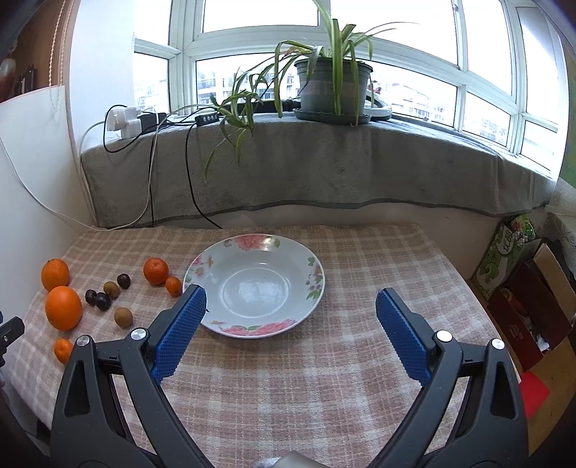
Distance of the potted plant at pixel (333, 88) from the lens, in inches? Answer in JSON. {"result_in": 11.3}
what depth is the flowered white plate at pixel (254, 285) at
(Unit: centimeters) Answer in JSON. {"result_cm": 29.2}
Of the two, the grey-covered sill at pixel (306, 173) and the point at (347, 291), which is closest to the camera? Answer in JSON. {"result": "point at (347, 291)"}
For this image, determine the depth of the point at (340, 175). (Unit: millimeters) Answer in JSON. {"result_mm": 367}
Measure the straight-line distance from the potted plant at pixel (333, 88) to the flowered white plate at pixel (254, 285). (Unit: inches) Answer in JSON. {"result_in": 12.3}
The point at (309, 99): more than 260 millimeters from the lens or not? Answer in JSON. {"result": true}
